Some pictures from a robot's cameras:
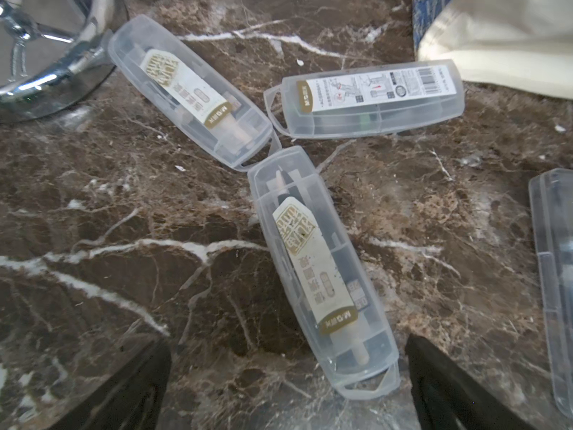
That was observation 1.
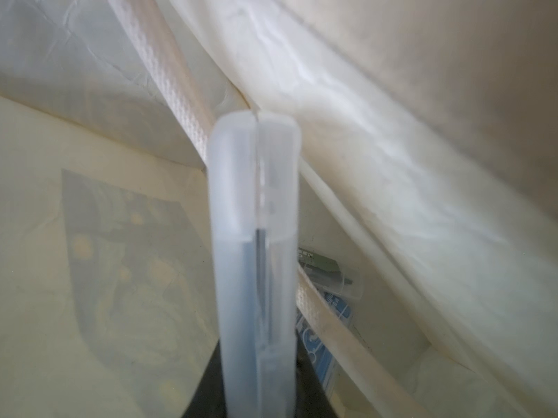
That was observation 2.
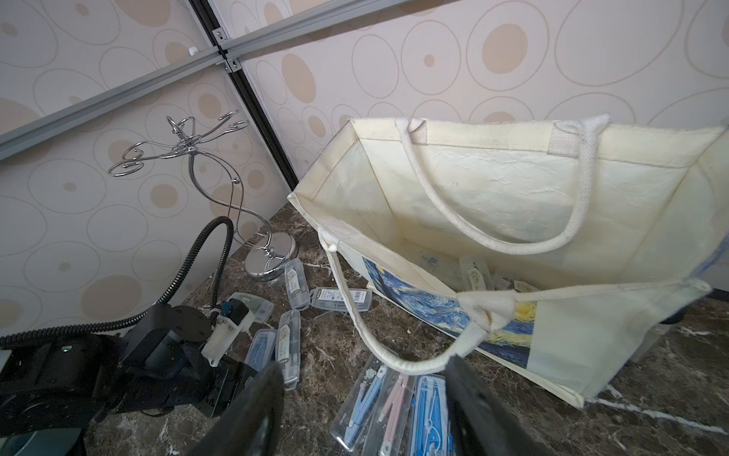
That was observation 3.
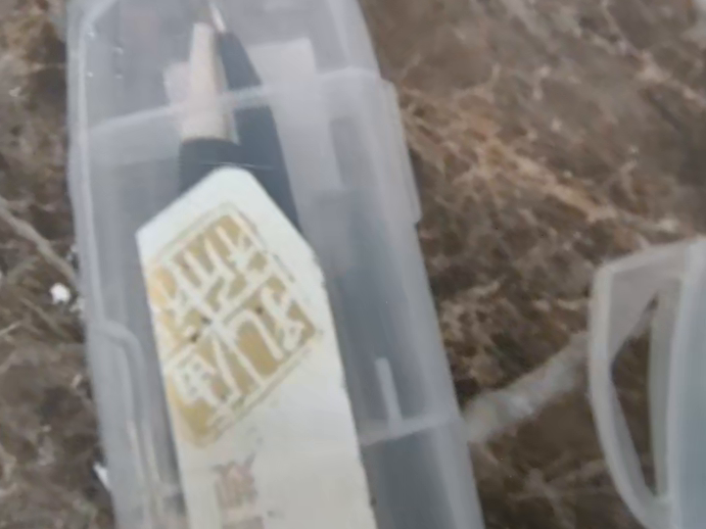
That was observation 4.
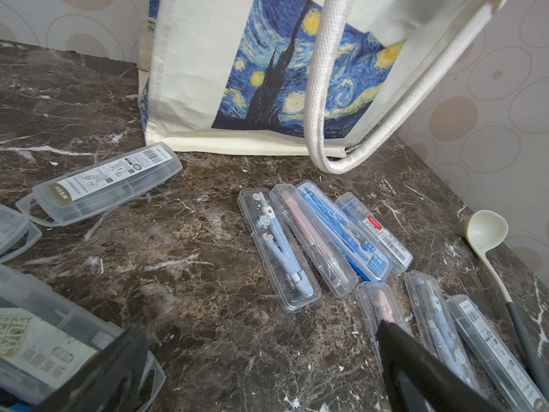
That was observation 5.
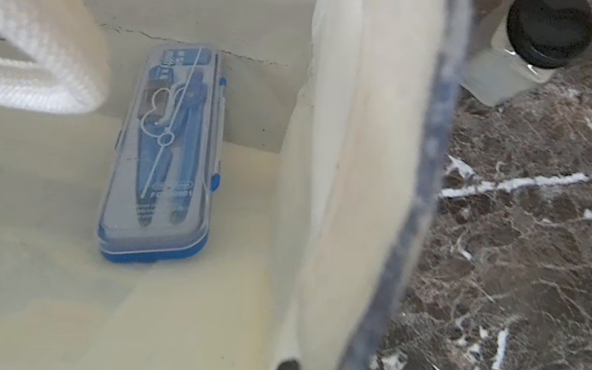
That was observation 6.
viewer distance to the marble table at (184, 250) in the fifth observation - 22 cm
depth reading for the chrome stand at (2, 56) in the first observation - 16 cm
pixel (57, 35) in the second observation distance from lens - 11 cm
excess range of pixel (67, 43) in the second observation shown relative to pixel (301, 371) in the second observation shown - 5 cm
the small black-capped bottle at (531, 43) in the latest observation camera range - 25 cm
